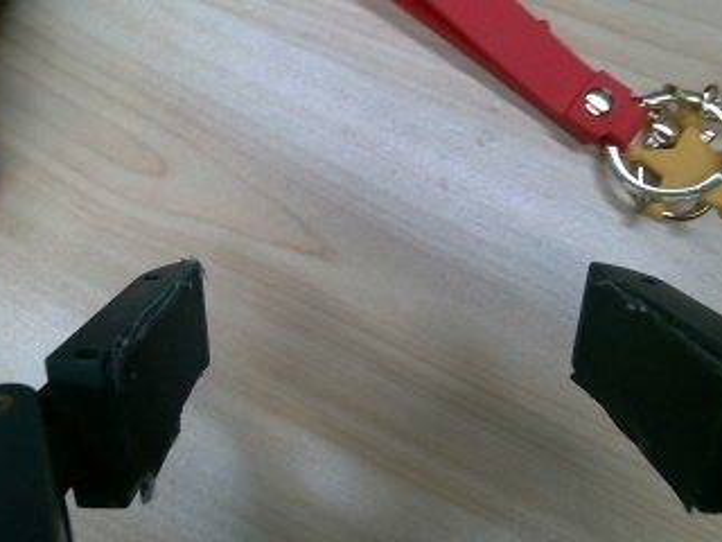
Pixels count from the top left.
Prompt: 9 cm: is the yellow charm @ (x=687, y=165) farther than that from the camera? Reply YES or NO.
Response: YES.

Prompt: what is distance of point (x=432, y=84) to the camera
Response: I'd say 13.5 cm.

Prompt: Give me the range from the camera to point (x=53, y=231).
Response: That's 12.5 cm.

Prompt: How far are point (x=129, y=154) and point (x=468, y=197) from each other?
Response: Just about 9.1 cm.

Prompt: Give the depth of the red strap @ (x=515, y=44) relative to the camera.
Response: The depth is 13.0 cm.

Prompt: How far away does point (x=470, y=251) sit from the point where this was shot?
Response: It's 12.9 cm away.

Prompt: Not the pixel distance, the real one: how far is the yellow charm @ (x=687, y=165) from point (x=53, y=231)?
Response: The distance is about 16.4 cm.

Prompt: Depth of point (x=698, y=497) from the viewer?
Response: Maybe 6.8 cm.

